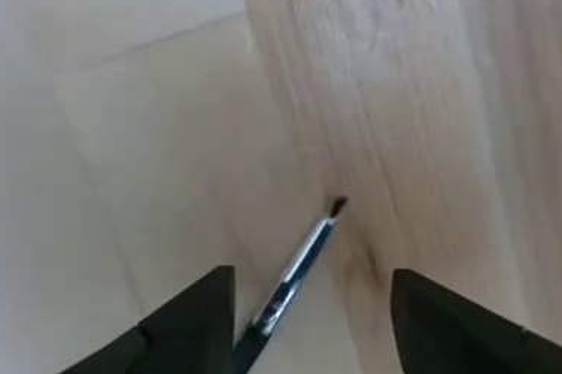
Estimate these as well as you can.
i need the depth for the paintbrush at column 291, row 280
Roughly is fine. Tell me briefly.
It's about 11 centimetres away.
